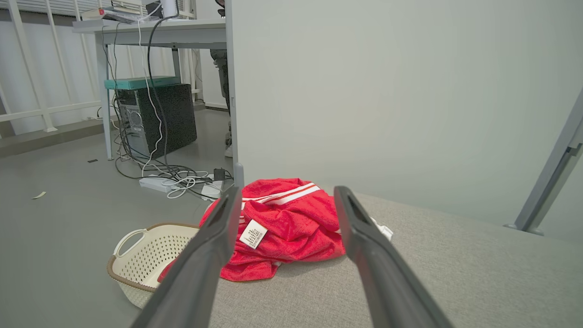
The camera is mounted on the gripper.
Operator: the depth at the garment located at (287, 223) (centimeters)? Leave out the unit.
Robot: 31.0
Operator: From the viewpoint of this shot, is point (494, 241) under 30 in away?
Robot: yes
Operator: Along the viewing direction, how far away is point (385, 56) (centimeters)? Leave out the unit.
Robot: 65.6
